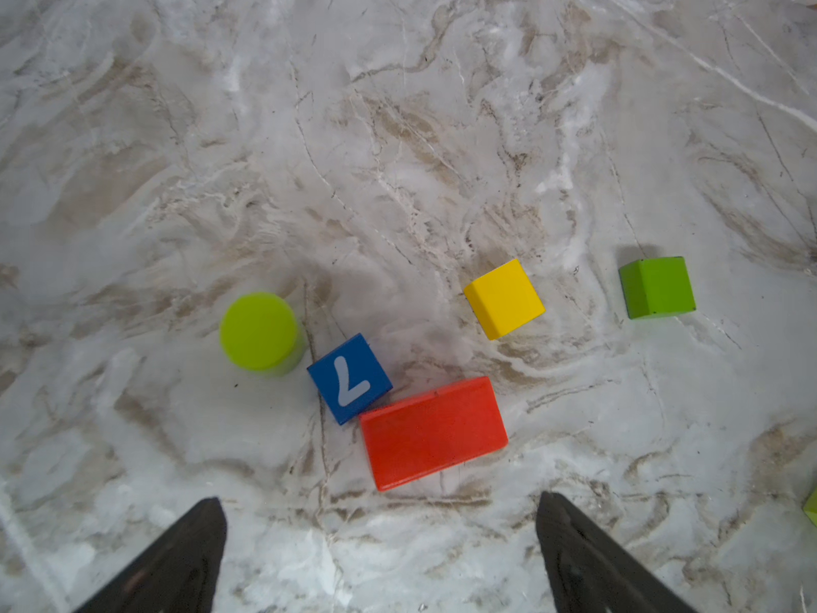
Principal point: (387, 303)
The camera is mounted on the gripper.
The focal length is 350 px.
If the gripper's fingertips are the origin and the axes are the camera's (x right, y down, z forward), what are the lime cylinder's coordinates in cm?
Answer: (-4.8, -4.6, 4.3)
